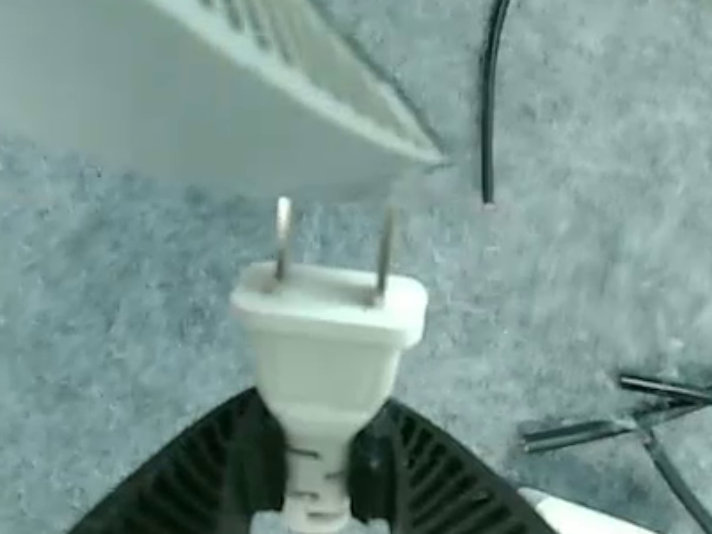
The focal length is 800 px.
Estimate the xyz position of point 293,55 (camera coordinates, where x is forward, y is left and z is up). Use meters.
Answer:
(0.077, 0.006, 0.020)

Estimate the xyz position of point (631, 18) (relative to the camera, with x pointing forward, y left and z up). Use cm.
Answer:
(24.3, -8.4, 7.6)

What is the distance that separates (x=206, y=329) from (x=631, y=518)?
4.92 inches

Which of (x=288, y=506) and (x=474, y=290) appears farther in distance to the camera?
(x=474, y=290)

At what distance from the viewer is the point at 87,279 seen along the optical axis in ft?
0.673

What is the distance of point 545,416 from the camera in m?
0.217

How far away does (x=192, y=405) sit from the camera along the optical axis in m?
0.204

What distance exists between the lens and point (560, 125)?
23.3cm

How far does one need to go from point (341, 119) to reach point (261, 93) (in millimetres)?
11

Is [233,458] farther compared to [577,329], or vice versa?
[577,329]

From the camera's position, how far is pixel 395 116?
0.091 metres

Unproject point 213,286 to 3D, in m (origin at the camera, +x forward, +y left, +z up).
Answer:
(0.210, 0.037, -0.005)

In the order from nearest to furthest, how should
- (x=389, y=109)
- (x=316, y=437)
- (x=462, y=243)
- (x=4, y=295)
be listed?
(x=389, y=109), (x=316, y=437), (x=4, y=295), (x=462, y=243)

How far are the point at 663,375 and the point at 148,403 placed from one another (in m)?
0.141

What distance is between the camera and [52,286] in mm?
204

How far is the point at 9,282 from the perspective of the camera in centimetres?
20.2

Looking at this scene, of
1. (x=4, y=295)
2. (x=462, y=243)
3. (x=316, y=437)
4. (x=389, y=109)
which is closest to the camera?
(x=389, y=109)

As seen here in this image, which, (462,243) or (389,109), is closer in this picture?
(389,109)

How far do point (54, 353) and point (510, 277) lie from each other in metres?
0.121

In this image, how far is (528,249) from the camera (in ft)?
0.736

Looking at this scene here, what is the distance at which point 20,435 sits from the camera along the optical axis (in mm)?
196

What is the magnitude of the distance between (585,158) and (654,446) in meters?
0.084

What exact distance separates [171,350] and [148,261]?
24 millimetres
